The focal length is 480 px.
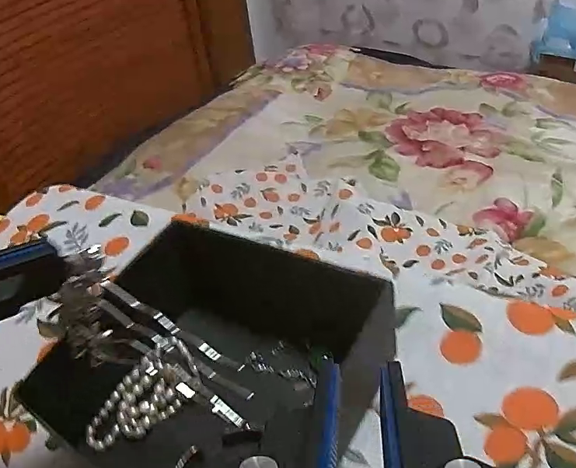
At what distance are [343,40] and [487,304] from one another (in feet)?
6.71

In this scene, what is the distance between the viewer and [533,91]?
106.4 cm

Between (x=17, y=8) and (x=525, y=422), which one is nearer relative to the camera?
(x=525, y=422)

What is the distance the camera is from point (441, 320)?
23.9 centimetres

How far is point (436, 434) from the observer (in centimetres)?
8.7

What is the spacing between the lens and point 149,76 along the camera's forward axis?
1.14 metres

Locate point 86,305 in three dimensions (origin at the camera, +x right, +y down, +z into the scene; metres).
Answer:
(-0.084, 0.028, 0.184)

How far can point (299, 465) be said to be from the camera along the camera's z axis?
0.272 feet

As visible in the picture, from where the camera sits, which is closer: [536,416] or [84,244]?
[536,416]

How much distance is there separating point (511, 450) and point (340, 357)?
0.309 feet

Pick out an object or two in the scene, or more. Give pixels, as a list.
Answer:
- pearl strand (141, 400)

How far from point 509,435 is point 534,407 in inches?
0.77

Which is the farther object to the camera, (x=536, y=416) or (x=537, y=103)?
(x=537, y=103)

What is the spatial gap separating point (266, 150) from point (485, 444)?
0.85m

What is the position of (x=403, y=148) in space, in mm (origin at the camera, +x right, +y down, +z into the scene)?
(233, -176, 950)

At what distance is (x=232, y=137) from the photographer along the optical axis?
3.320 ft

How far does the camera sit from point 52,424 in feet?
0.66

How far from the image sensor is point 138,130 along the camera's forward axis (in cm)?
114.4
